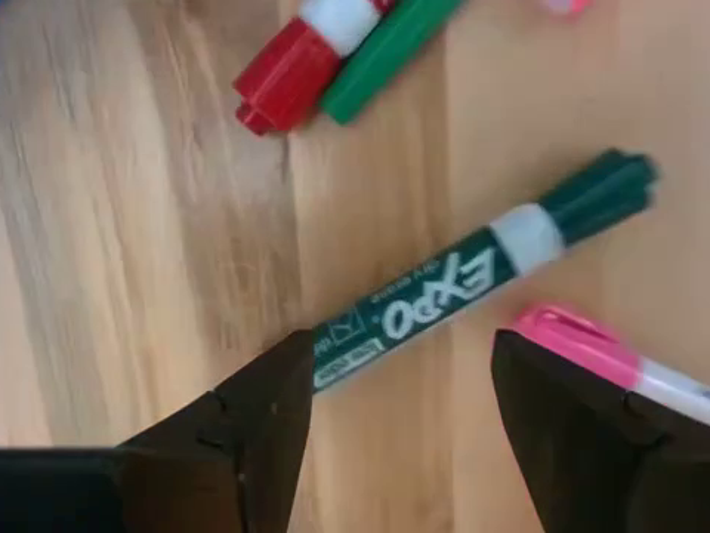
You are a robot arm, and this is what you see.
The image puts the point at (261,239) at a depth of 13.9 cm.
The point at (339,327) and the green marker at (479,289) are 3.8 cm apart.
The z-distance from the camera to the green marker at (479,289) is 12.1 cm.
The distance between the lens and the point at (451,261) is 12.1 cm.
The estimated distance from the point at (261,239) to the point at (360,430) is 6.6 cm.
